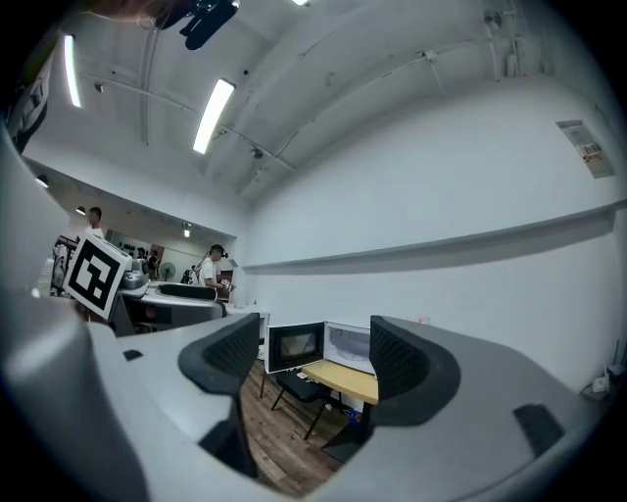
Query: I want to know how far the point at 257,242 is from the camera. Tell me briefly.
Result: Approximately 2.76 meters.
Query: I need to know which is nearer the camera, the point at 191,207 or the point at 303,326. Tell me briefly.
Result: Closer: the point at 303,326
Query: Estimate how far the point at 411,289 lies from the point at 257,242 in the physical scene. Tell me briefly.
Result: Approximately 2.59 meters.
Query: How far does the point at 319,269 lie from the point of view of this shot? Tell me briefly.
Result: Depth: 1.67 meters.
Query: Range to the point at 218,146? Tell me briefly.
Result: The camera is 2.06 meters from the point at 218,146.
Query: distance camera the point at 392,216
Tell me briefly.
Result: Roughly 1.06 meters.
